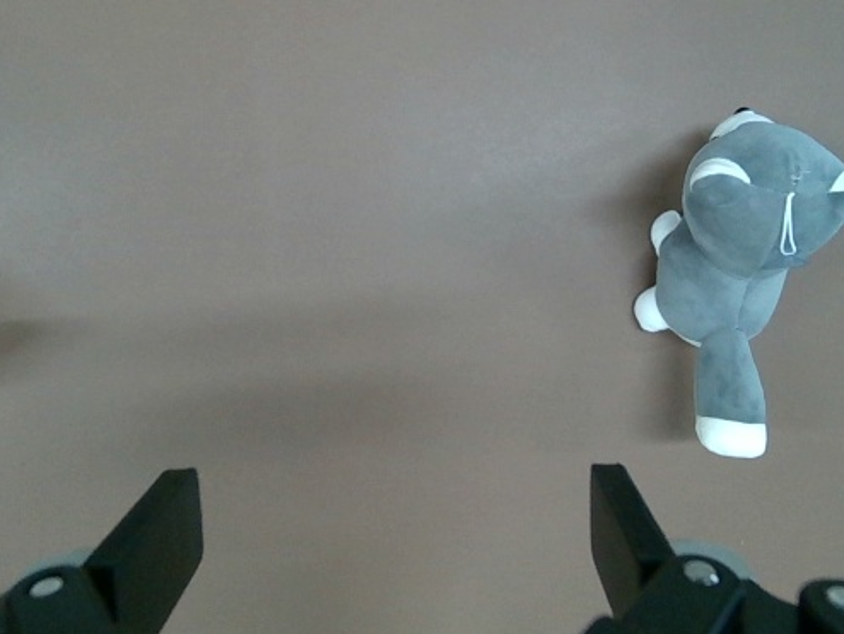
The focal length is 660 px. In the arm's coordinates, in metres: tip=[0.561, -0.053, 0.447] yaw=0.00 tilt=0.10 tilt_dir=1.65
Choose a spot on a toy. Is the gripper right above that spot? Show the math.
Toy: pixel (767, 193)
Spot straight below the gripper: (427, 290)
Offset right in the picture ≈ 0.244 m
Offset up in the picture ≈ 0.080 m
Picture right, in the arm's axes = (cos(yaw), sin(yaw)) = (cos(0.00), sin(0.00)) = (1.000, 0.000)
Picture up, in the arm's axes = (-sin(yaw), cos(yaw)) = (0.000, 1.000)
Move = offset right × picture right + offset up × picture up = 0.244 × (1.000, 0.000) + 0.080 × (0.000, 1.000) = (0.244, 0.080) m
New position = tip + move = (0.561, -0.053) + (0.244, 0.080) = (0.805, 0.027) m
Distance to move = √(0.244² + 0.080²) = 0.257 m
Lined up (within 0.02 m)? 0.257 ≥ 0.02, so no
